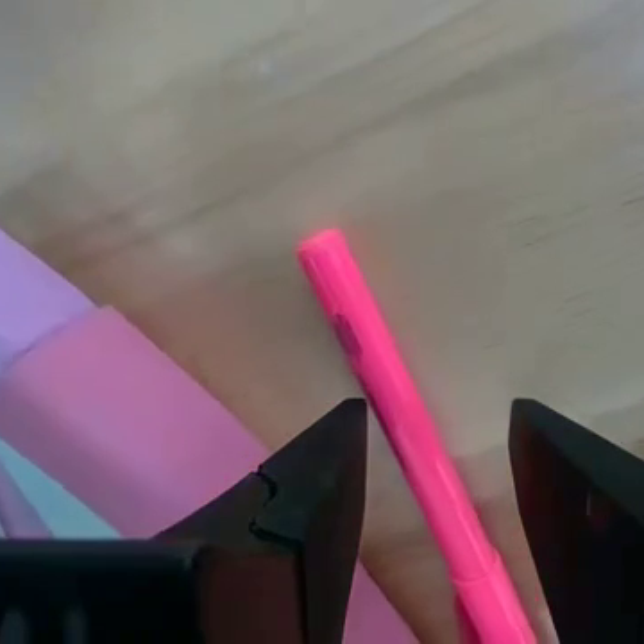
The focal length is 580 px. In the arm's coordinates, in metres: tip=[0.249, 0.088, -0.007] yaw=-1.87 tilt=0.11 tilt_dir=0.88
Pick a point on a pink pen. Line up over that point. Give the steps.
Pink pen: at (396, 430)
Where the gripper would land: (449, 397)
Error right in the image: about -0.011 m
Error up in the image: about -0.005 m
Image right, in the arm's axes = (cos(yaw), sin(yaw)) = (cos(-1.87), sin(-1.87)) = (-0.295, -0.956)
Image up, in the arm's axes = (-sin(yaw), cos(yaw)) = (0.956, -0.295)
Move = error right * image right + error up * image up = -0.011 * (-0.295, -0.956) + (-0.005) * (0.956, -0.295) = (-0.002, 0.012) m
Goal = tip + move = (0.249, 0.088) + (-0.002, 0.012) = (0.247, 0.100) m
Length of the move = sqrt((-0.002)^2 + 0.012^2) = 0.012 m
Lined up before moving (within 0.02 m)? 0.012 < 0.02, so yes
